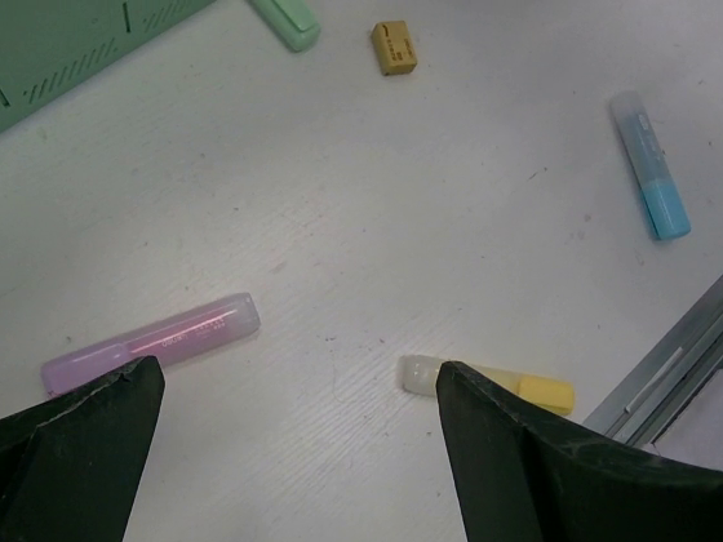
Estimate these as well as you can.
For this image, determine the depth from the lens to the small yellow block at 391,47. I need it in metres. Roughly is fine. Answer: 0.34 metres.
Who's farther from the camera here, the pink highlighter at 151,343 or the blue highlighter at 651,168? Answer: The blue highlighter.
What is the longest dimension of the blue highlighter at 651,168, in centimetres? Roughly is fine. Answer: 12 centimetres.
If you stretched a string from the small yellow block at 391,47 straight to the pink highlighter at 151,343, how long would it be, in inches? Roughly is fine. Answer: 10 inches.
